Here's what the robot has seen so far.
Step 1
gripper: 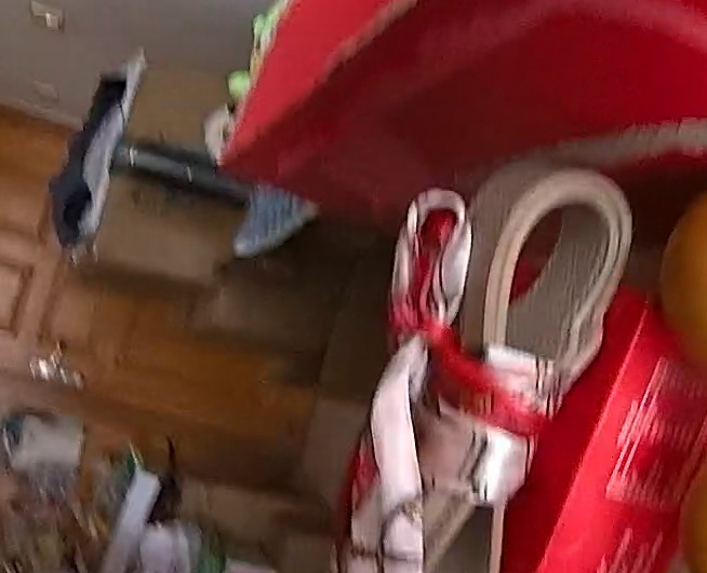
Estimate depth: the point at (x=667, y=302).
0.6ft
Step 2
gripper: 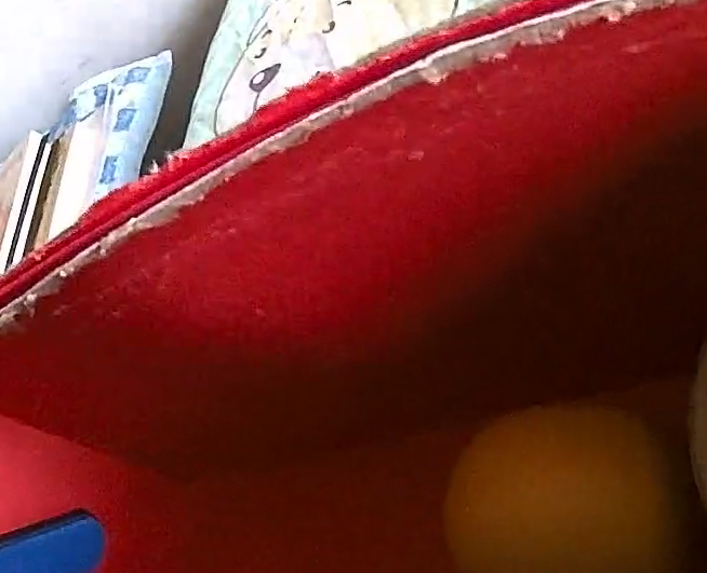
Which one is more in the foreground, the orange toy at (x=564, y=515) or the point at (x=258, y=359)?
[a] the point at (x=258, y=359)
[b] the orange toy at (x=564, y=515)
b
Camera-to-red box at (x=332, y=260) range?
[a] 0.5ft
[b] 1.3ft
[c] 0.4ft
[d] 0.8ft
a
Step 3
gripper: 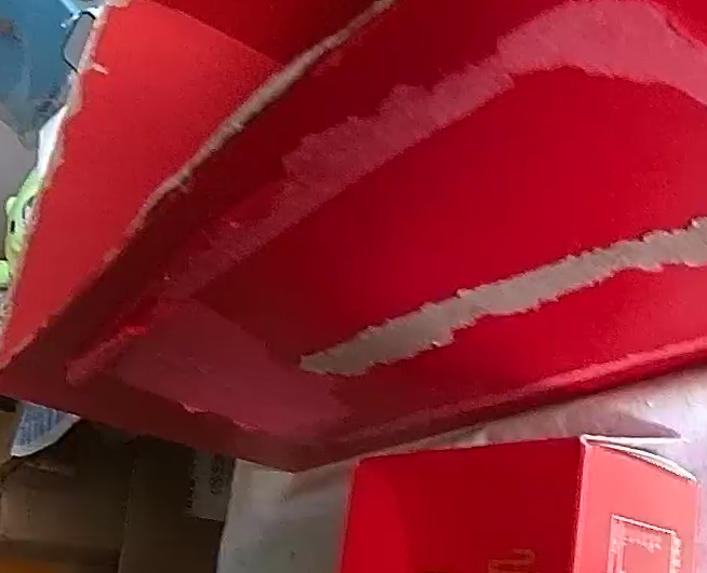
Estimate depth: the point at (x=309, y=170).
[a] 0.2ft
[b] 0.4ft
b
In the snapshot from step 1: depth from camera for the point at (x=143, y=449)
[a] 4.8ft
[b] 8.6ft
b
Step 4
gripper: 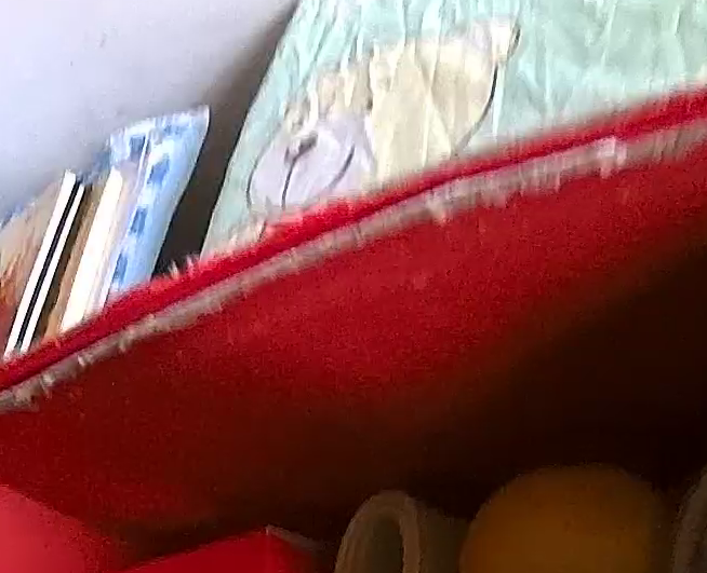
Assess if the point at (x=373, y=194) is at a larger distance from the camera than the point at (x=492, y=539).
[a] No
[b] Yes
a
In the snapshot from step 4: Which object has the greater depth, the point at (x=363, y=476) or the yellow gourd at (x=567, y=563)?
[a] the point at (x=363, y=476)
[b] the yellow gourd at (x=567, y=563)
a
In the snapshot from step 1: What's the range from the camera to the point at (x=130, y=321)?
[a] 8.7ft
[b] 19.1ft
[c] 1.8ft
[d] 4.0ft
a
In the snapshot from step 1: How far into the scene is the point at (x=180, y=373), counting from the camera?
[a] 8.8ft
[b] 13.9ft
a
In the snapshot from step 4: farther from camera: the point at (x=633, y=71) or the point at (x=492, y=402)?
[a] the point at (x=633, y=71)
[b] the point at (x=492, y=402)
a
